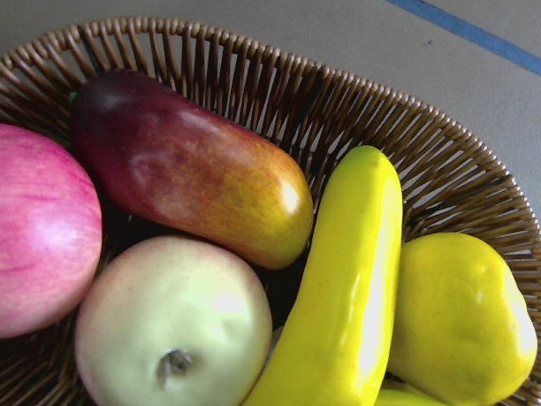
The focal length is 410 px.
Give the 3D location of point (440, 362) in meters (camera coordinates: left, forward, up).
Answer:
(-0.069, 0.165, -0.065)

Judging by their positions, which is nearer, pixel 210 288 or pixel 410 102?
pixel 210 288

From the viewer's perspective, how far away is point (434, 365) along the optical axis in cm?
16.7

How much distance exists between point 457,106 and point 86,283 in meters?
0.22

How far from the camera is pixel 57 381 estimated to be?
0.662 feet

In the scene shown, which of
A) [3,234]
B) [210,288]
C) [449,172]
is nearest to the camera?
[3,234]

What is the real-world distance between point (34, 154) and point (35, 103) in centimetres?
5.5

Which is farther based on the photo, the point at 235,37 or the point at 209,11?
the point at 209,11

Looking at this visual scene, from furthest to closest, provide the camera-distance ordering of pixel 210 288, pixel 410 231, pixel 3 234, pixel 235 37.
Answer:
1. pixel 410 231
2. pixel 235 37
3. pixel 210 288
4. pixel 3 234

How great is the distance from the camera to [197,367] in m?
0.15

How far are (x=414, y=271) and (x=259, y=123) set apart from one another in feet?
0.35

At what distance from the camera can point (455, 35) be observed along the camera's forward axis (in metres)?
0.24

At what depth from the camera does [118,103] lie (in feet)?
0.54

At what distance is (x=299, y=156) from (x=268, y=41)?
68 millimetres

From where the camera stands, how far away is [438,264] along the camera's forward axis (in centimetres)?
17.6

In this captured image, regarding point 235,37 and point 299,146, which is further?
point 299,146

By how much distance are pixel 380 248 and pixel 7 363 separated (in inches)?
7.17

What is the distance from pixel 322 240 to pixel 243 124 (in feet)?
0.26

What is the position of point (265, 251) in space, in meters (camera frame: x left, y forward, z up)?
(0.002, 0.178, -0.021)

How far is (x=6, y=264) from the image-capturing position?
13.2cm

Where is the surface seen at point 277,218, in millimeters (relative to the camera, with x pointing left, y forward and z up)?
(-3, 173, -6)

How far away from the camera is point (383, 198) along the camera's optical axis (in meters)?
0.17

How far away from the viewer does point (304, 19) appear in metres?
0.23
